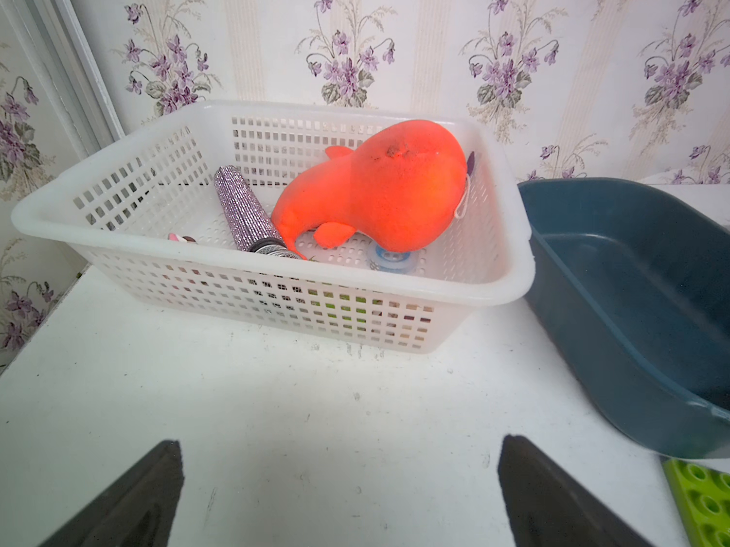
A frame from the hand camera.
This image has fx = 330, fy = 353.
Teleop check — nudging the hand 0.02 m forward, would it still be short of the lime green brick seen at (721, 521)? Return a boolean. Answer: true
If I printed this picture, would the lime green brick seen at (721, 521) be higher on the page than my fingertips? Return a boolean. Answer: False.
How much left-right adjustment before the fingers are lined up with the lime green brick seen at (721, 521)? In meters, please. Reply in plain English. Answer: 0.204 m to the right to line up with the lime green brick seen at (721, 521).
